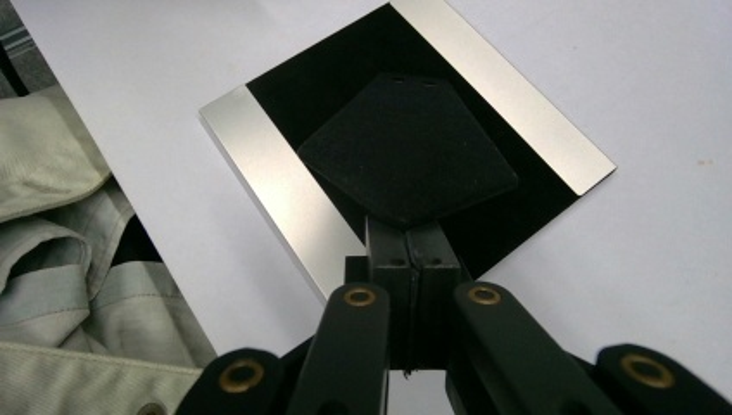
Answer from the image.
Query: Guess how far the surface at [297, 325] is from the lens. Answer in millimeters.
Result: 174
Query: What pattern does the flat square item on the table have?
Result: Black centre with two silver bands
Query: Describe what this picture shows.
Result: A black gripper reaches toward a dark five-sided piece lying on a black and silver square on a white table, with pale fabric off to the left.
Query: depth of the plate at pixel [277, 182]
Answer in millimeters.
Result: 196
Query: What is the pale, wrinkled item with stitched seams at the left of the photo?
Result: Some fabric, likely clothing
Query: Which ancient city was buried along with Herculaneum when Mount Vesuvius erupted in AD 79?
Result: Pompeii was buried in that eruption.
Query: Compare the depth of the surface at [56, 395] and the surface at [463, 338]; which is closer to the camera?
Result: surface at [463, 338]
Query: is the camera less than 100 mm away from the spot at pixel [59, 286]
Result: Nope
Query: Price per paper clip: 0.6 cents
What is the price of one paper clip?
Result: 0.6 cents
